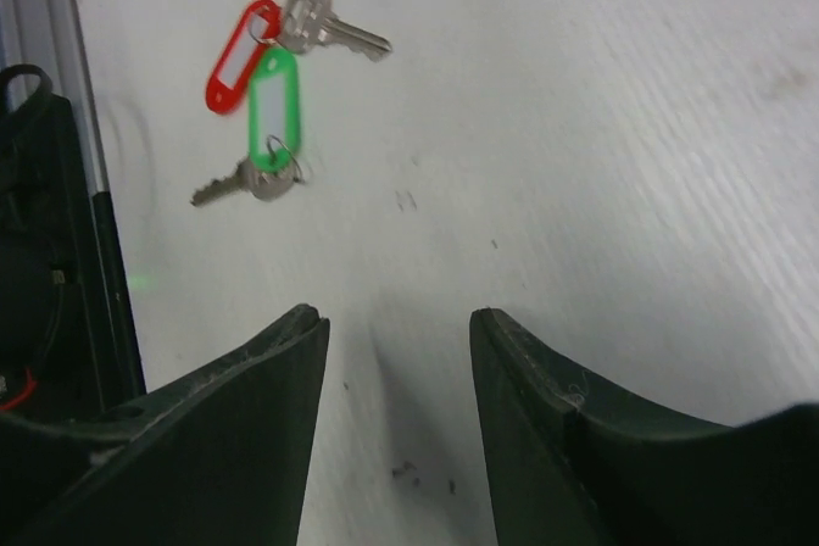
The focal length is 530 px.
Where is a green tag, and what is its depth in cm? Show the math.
Position in the image: (273, 94)
Edge pixels: (275, 46), (275, 171)
Span in pixels = 171 − 46 = 125 px
Physical span ≈ 4.9 cm
Distance from the camera = focal length × physical span / span in pixels = 530 × 4.9 / 125 = 20.8 cm
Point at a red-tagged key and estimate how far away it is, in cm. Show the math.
Position in the image: (255, 31)
Edge pixels: (213, 111), (272, 1)
Span in pixels = √((272 − 213)² + (111 − 1)²) = 125 px
Physical span ≈ 4.8 cm
Distance from the camera = focal length × physical span / span in pixels = 530 × 4.8 / 125 = 20.4 cm
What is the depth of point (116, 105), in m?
0.246
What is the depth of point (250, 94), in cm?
20.3
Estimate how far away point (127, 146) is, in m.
0.239
